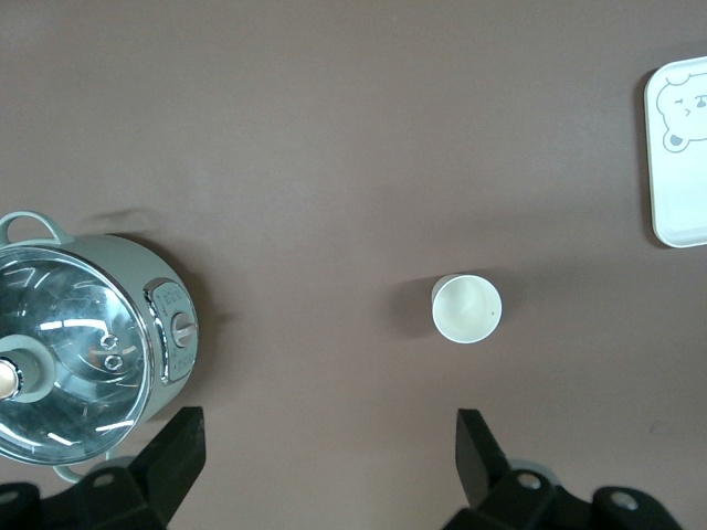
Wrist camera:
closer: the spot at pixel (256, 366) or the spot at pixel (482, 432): spot at pixel (482, 432)
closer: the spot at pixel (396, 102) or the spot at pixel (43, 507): spot at pixel (43, 507)
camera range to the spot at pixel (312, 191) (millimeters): 548
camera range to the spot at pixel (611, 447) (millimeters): 579
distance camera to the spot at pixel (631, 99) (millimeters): 518
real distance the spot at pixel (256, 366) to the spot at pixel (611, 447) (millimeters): 496
